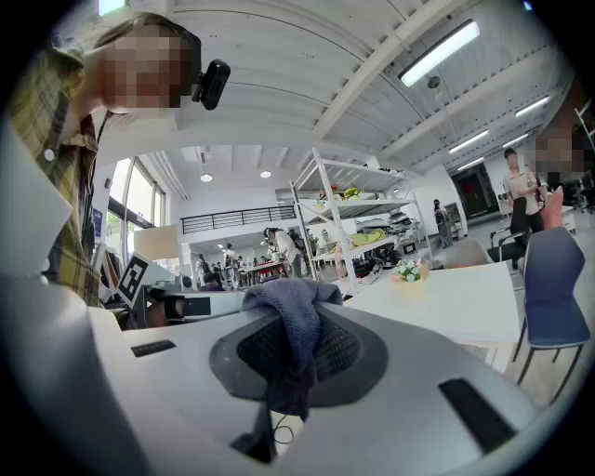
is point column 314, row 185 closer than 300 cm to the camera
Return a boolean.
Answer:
True
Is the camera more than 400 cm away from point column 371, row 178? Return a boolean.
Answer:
False
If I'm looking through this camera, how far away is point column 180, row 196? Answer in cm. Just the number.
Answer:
570.7
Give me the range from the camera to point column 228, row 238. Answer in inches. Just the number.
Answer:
262.8
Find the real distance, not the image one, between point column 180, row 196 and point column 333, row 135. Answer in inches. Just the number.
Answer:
298.5
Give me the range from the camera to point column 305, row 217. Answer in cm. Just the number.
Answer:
159.6
